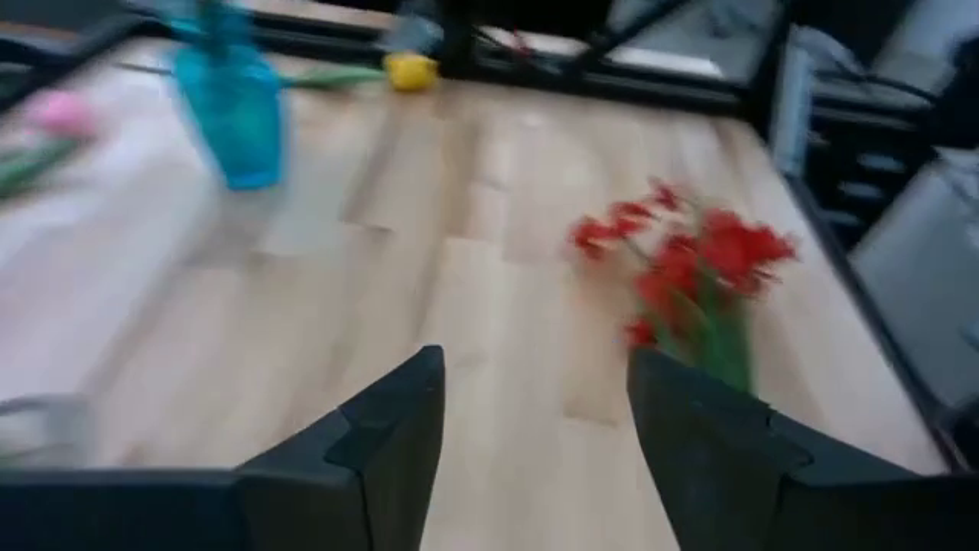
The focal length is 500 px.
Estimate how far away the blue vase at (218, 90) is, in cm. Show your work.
Real span ≈ 6.2 cm
Opposite edges: (189, 104), (270, 66)
Span in the image = √((270 - 189)² + (104 - 66)²) = 89 px
Depth = focal length · real span / span in the image = 500 · 6.2 / 89 = 34.8 cm
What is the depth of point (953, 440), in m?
0.286
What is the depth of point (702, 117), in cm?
58.6
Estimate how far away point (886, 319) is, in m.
0.370
